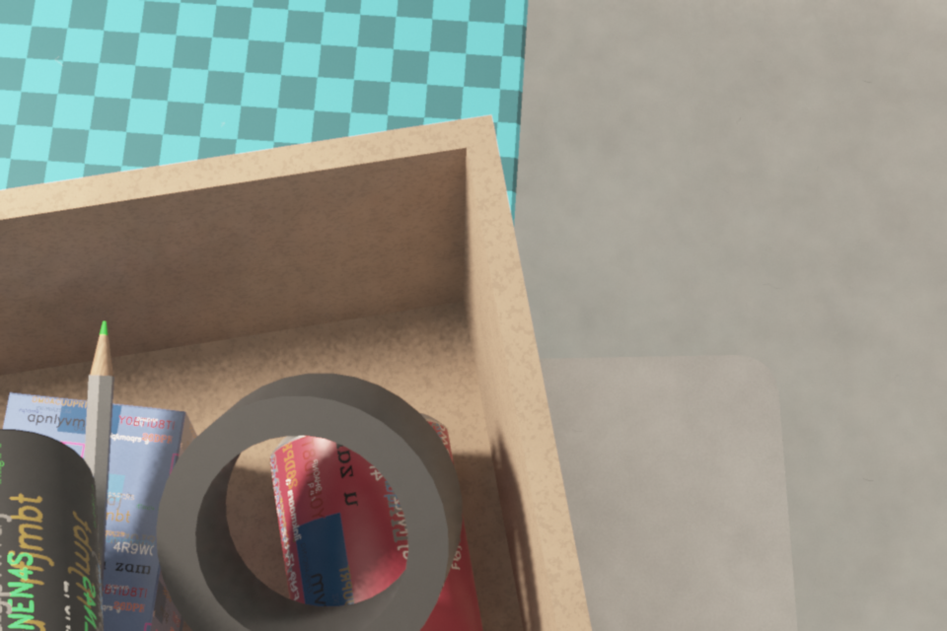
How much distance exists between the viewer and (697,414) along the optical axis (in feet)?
2.717

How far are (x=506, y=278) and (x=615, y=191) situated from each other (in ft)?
2.839

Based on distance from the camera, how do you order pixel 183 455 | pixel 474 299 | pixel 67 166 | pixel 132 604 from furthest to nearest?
pixel 67 166 → pixel 474 299 → pixel 132 604 → pixel 183 455

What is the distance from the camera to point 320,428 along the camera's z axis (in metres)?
0.660

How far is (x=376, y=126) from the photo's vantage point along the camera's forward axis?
87.2 cm

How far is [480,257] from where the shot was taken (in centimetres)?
69.9

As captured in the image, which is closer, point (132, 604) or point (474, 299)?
point (132, 604)

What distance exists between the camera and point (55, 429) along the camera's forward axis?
740 millimetres

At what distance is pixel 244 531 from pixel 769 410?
0.768ft

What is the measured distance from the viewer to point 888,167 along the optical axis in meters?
1.532

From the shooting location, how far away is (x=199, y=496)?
667mm

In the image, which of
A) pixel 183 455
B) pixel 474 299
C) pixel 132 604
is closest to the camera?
pixel 183 455

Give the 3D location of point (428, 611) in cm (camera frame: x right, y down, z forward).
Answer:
(-1.6, 10.4, 66.5)

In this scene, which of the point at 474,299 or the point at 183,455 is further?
the point at 474,299

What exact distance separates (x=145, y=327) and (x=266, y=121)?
0.411 ft

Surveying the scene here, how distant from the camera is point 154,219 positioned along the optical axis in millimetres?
695

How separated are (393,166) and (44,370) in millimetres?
226

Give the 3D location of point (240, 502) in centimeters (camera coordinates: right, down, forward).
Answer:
(-10.0, 8.0, 81.0)

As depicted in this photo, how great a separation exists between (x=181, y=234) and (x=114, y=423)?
84 millimetres

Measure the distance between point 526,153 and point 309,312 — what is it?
733mm

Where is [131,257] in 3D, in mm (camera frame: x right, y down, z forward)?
(-131, -22, 726)

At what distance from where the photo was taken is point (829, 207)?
1.520m

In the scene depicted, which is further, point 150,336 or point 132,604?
point 150,336
